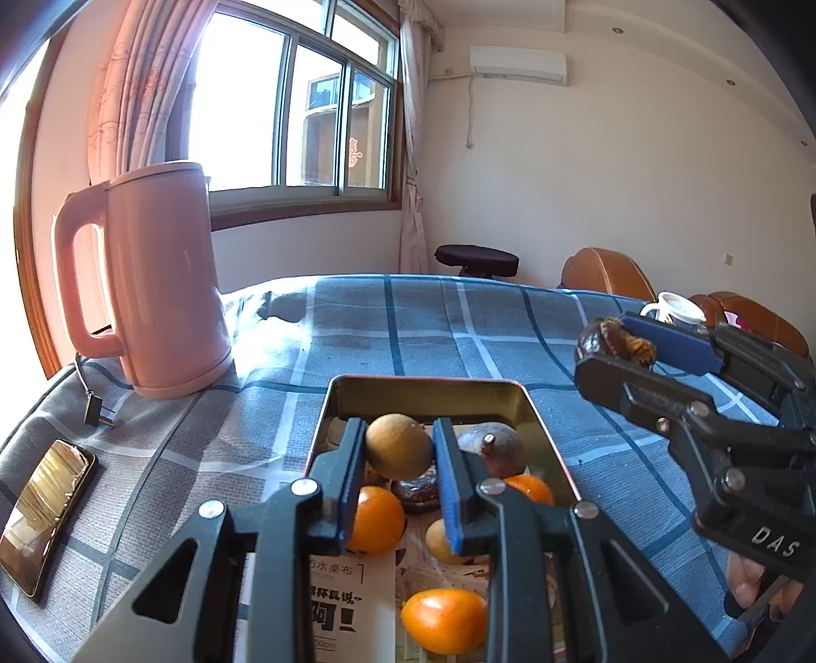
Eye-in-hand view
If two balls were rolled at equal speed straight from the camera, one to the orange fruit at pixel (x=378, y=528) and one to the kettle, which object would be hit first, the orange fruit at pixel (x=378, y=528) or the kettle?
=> The orange fruit
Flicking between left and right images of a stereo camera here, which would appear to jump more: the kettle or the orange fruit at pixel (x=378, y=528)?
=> The orange fruit
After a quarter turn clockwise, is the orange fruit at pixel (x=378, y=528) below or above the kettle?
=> Below
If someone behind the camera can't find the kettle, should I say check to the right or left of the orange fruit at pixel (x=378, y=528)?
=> Left
